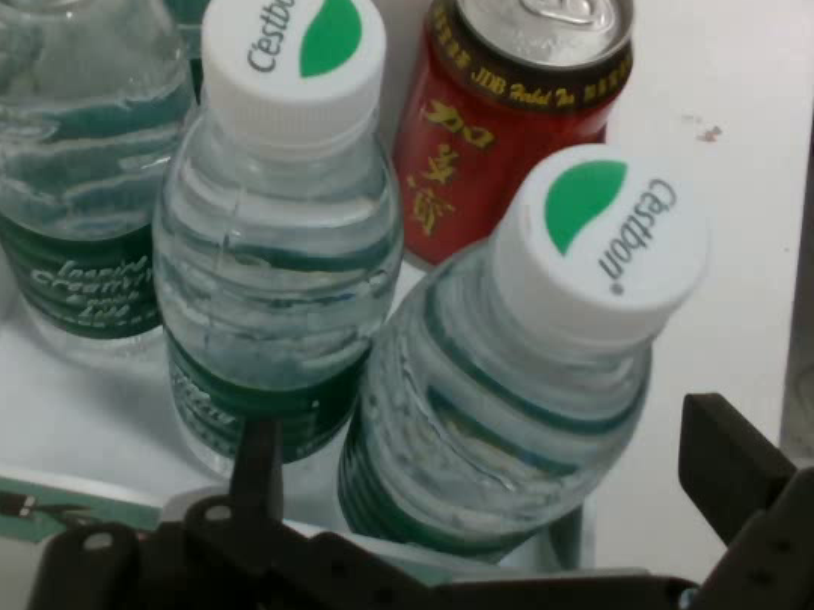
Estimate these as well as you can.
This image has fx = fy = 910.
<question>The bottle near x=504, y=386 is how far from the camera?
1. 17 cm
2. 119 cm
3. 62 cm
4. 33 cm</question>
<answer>1.</answer>
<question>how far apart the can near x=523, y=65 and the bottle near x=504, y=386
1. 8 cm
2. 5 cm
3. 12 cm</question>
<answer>3.</answer>
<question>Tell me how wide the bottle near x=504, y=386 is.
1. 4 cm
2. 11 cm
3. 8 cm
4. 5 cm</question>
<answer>4.</answer>
